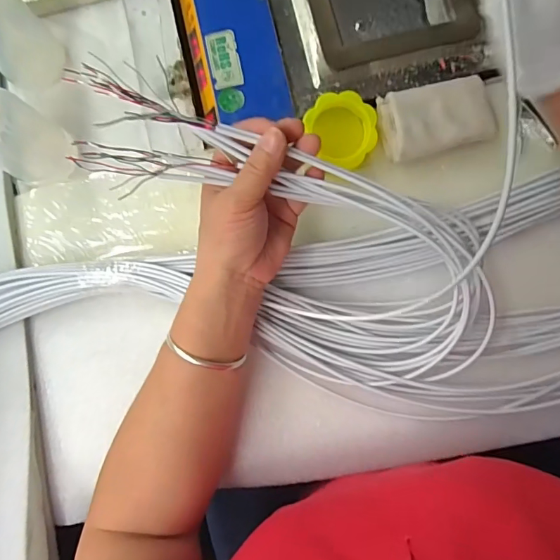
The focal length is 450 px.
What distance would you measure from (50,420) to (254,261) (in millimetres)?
238

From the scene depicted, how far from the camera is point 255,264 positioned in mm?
322

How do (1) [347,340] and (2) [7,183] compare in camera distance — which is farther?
(2) [7,183]

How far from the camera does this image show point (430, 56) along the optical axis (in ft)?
1.334

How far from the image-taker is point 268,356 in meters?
0.379

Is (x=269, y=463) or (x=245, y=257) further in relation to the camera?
(x=269, y=463)

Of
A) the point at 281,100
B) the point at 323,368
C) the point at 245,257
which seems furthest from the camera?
the point at 281,100

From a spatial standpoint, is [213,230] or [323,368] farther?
[323,368]

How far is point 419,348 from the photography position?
1.179 ft

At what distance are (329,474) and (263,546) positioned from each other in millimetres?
108

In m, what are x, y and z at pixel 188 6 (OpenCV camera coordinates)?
(-0.092, -0.275, 0.444)

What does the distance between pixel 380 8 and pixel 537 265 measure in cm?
27.1

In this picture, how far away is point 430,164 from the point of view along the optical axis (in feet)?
1.315

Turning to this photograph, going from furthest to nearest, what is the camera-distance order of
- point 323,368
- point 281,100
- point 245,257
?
point 281,100, point 323,368, point 245,257

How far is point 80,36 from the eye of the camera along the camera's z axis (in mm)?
442

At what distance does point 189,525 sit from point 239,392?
0.104 meters

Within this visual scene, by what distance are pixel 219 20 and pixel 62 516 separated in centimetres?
47.8

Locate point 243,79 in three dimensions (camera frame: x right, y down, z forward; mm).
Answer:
(-35, -191, 423)

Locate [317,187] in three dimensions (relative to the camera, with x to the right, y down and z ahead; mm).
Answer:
(27, -69, 331)

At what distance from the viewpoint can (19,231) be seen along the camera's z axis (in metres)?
0.419

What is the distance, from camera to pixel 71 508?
0.381 meters

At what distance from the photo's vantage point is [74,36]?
0.441 meters

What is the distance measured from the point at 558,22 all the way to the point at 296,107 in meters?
0.206
